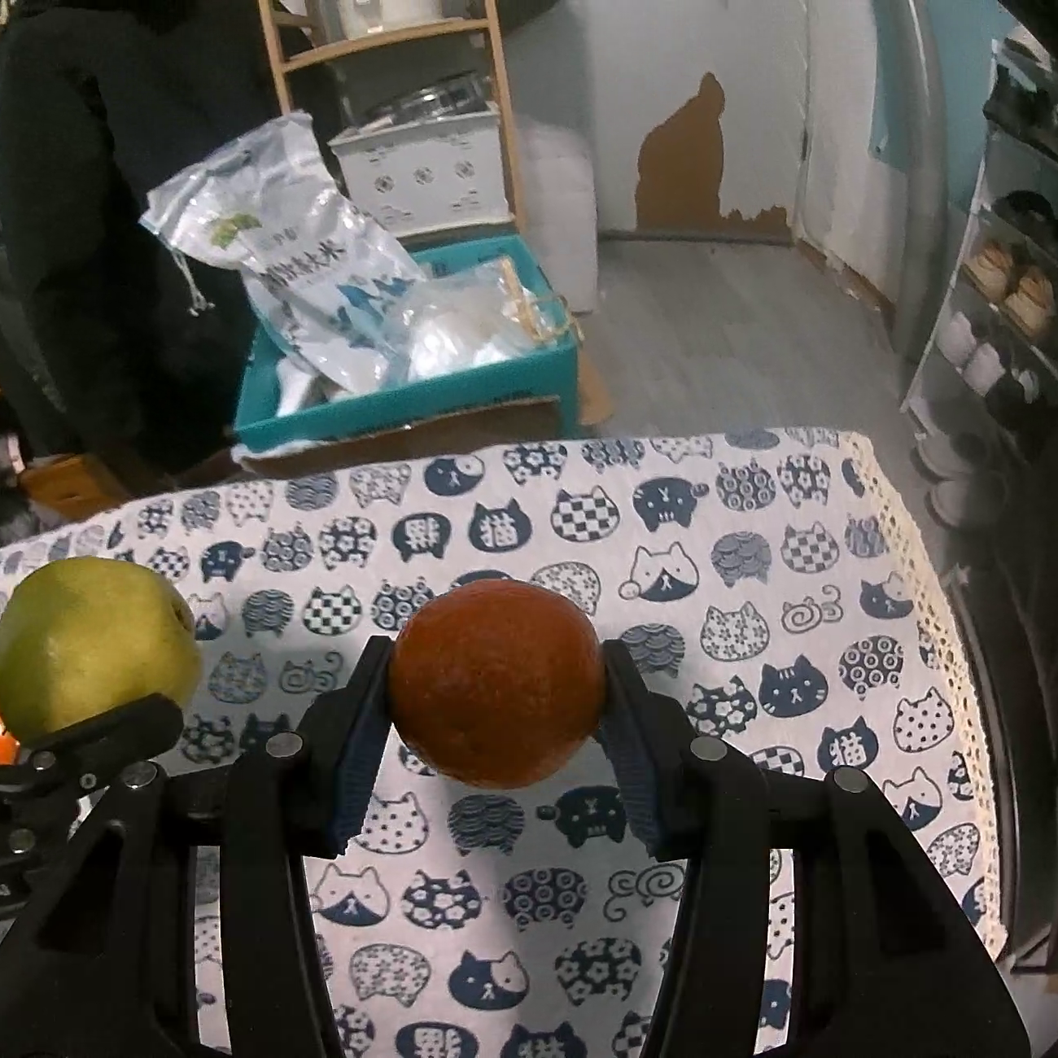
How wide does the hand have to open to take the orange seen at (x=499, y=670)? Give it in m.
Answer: 0.045
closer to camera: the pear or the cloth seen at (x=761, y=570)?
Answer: pear
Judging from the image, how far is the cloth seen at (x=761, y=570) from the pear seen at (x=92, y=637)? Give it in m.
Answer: 0.330
